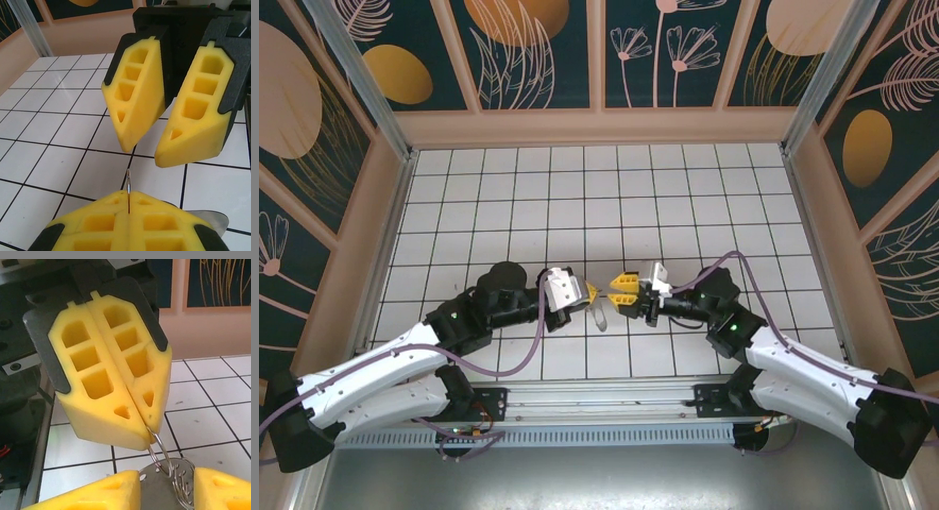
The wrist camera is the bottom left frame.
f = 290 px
### Estimate how far from the lens the point at (204, 375) is.
(a) 310 mm
(b) 152 mm
(c) 631 mm
(d) 75 mm
(c)

### Give me the range from the camera to the point at (226, 322).
(a) 744 mm
(b) 1635 mm
(a)

### From the viewpoint of this shot, is the point at (24, 379) under 200 mm away?
(a) Yes
(b) No
(b)

### depth from camera for the point at (59, 470)
(a) 413 mm
(b) 827 mm
(a)

### What depth does the camera see the point at (84, 340) at?
(a) 62 mm
(b) 15 mm
(c) 30 mm
(d) 126 mm
(d)

### camera-to-point at (179, 355) minus camera-to-point at (230, 373)?
(a) 43 mm
(b) 148 mm
(c) 80 mm
(b)

### Any idea how far the point at (204, 375) is from the point at (24, 379)?
(a) 190 mm
(b) 391 mm
(b)

